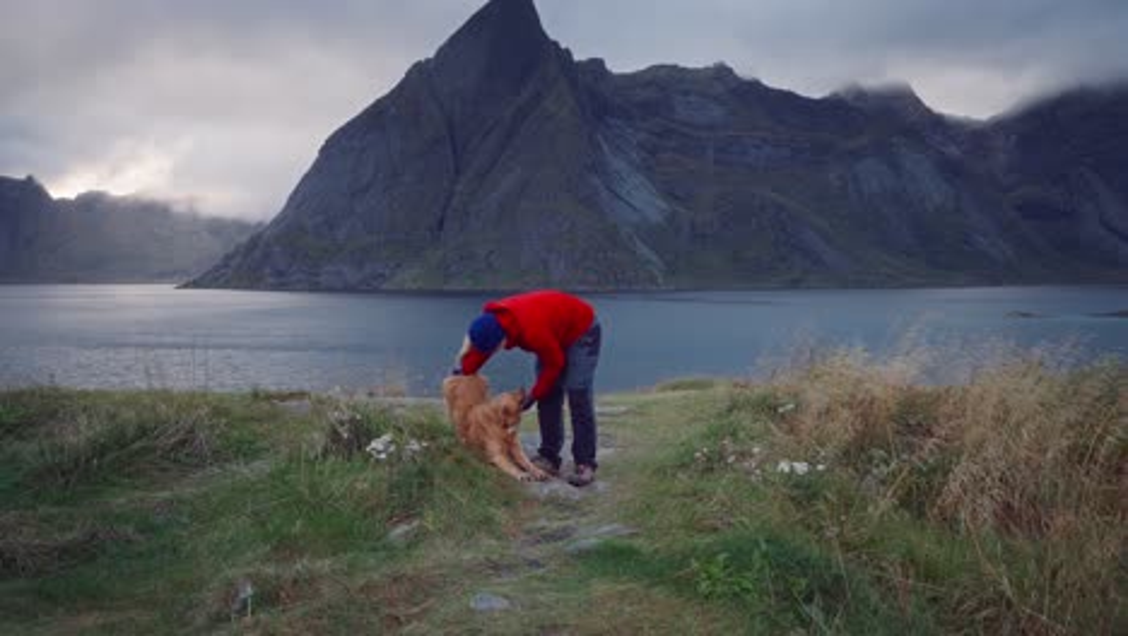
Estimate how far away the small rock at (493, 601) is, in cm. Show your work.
Opposite edges: (469, 602), (510, 602)
Physical span ≈ 23.9 cm
Span in pixels = 510 − 469 = 41 px
Focal length ≈ 820 px
Depth = focal length × physical span / span in pixels = 820 × 23.9 / 41 = 478.0 cm
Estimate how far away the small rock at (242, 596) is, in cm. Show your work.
Opposite edges: (245, 579), (241, 616)
Physical span ≈ 22.0 cm
Span in pixels = √((245 − 241)² + (616 − 579)²) = 37 px
Depth = focal length × physical span / span in pixels = 820 × 22.0 / 37 = 487.6 cm
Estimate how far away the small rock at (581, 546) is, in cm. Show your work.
Opposite edges: (564, 549), (603, 541)
Physical span ≈ 27.1 cm
Span in pixels = √((603 − 564)² + (549 − 541)²) = 40 px
Depth = focal length × physical span / span in pixels = 820 × 27.1 / 40 = 555.5 cm
